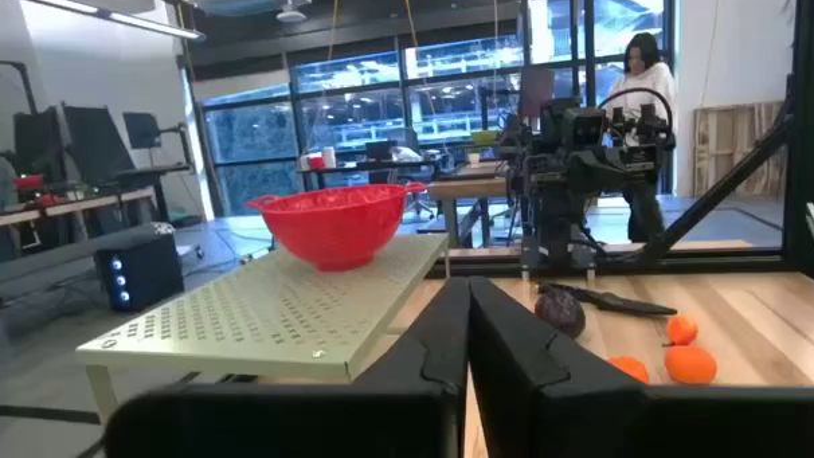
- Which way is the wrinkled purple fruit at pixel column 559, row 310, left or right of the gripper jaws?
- right
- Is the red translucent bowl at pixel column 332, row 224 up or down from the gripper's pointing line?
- down
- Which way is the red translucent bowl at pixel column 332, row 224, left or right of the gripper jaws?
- left
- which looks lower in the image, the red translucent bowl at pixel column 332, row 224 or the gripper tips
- the gripper tips
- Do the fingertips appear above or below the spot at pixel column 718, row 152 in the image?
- below
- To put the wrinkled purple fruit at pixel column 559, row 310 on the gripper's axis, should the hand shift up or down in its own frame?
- down
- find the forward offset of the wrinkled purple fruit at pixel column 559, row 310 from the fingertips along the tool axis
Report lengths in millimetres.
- 342 mm
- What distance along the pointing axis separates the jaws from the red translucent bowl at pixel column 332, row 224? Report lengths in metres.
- 0.250 m
